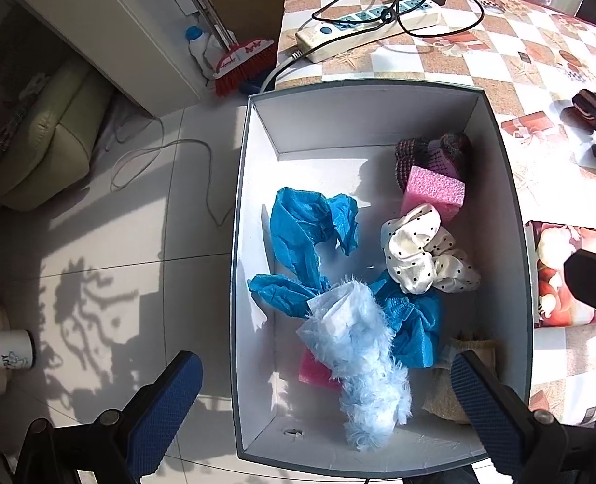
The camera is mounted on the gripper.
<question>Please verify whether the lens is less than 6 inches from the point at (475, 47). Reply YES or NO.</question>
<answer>NO.</answer>
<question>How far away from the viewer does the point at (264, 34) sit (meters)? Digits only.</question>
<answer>0.948</answer>
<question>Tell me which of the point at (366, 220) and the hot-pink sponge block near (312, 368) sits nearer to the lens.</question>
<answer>hot-pink sponge block near (312, 368)</answer>
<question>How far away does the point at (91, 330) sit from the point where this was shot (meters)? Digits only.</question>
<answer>1.029</answer>
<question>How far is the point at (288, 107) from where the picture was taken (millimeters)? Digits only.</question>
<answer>248</answer>
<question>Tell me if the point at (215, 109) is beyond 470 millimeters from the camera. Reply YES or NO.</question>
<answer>YES.</answer>
